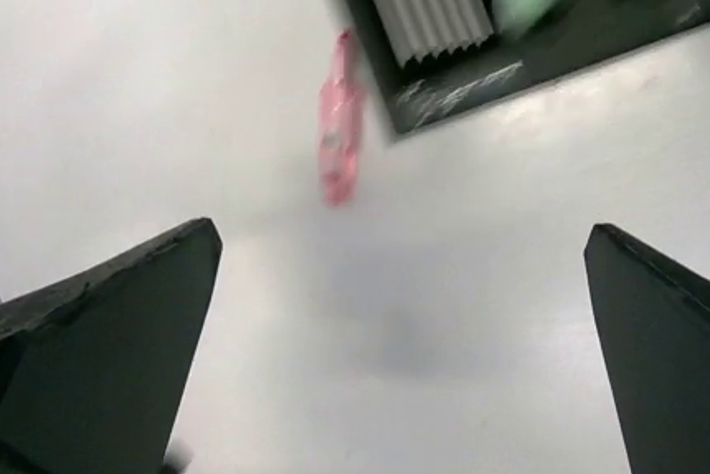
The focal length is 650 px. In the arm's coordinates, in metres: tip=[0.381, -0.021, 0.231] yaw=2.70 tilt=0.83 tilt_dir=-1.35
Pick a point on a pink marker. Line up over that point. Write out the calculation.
Pink marker: pixel (339, 116)
Spot straight below the gripper: (655, 106)
Gap right in the image ≈ -0.194 m
Gap up in the image ≈ -0.024 m
Image right, in the arm's axes = (cos(yaw), sin(yaw)) = (cos(2.70), sin(2.70)) = (-0.904, 0.427)
Image up, in the arm's axes = (-sin(yaw), cos(yaw)) = (-0.427, -0.904)
Move = gap right × image right + gap up × image up = -0.194 × (-0.904, 0.427) + (-0.024) × (-0.427, -0.904) = (0.186, -0.061) m
New position = tip + move = (0.381, -0.021) + (0.186, -0.061) = (0.567, -0.082) m
Distance to move = √(0.186² + (-0.061)²) = 0.196 m
Already lined up (within 0.02 m)? 0.196 ≥ 0.02, so no
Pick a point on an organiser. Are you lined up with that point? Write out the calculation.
Organiser: pixel (459, 85)
Spot straight below the gripper: (655, 106)
Gap right in the image ≈ -0.033 m
Gap up in the image ≈ 0.023 m
Image right, in the arm's axes = (cos(yaw), sin(yaw)) = (cos(2.70), sin(2.70)) = (-0.904, 0.427)
Image up, in the arm's axes = (-sin(yaw), cos(yaw)) = (-0.427, -0.904)
Move = gap right × image right + gap up × image up = -0.033 × (-0.904, 0.427) + 0.023 × (-0.427, -0.904) = (0.020, -0.035) m
New position = tip + move = (0.381, -0.021) + (0.020, -0.035) = (0.401, -0.056) m
Distance to move = √(0.020² + (-0.035)²) = 0.040 m
Lined up (within 0.02 m)? 0.040 ≥ 0.02, so no
